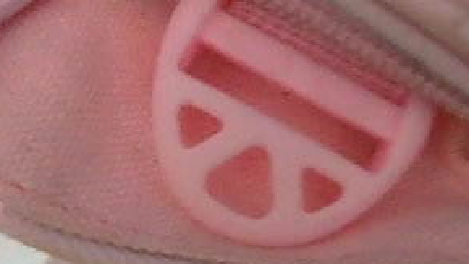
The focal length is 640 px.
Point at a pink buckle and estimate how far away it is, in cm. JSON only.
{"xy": [202, 25], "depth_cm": 6.9}
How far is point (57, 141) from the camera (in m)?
0.068
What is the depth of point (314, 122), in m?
0.070
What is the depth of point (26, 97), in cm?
6.8
